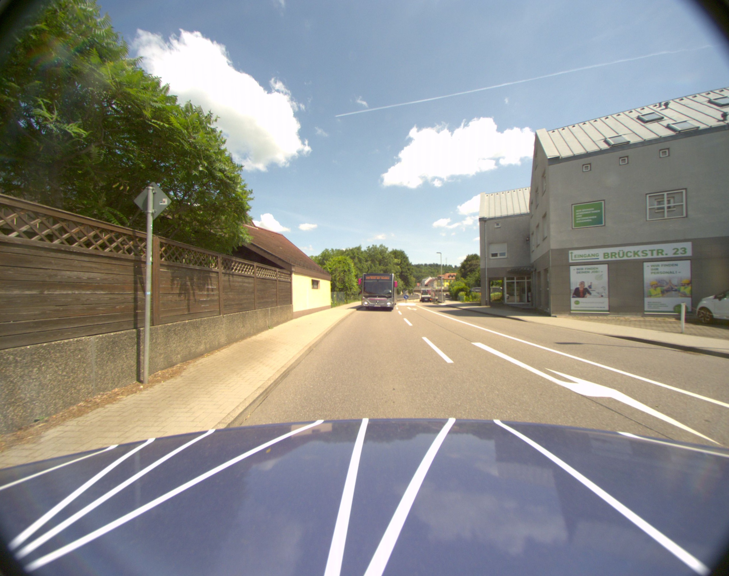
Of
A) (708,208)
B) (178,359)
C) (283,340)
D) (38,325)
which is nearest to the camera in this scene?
(38,325)

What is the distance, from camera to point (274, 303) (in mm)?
10046

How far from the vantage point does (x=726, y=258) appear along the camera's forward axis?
36.1 ft

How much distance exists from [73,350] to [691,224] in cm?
2036

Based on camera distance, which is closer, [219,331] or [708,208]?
[219,331]

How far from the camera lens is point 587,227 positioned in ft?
43.1

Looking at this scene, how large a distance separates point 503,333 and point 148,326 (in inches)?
413

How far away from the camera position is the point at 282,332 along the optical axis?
9206 millimetres

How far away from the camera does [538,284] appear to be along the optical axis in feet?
60.6

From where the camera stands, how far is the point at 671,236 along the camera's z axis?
1176 cm

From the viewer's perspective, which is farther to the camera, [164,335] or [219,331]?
[219,331]

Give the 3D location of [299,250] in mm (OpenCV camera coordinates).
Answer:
(-5655, -3464, 21935)

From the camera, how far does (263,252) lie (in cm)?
1245

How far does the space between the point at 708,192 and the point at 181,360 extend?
66.8 ft

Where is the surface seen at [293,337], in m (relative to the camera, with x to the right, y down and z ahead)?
(-2.37, 1.52, 8.36)

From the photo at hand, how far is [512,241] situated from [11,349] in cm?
2773

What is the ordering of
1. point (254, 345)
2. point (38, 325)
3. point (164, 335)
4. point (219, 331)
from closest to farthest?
point (38, 325), point (164, 335), point (219, 331), point (254, 345)

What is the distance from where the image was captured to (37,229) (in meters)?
2.81

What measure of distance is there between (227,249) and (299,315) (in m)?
6.27

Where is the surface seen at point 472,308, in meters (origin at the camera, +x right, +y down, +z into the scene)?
(10.10, 1.63, 24.38)

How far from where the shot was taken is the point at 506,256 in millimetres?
24062

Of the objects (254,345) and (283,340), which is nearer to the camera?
(254,345)

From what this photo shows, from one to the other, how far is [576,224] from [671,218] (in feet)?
11.4
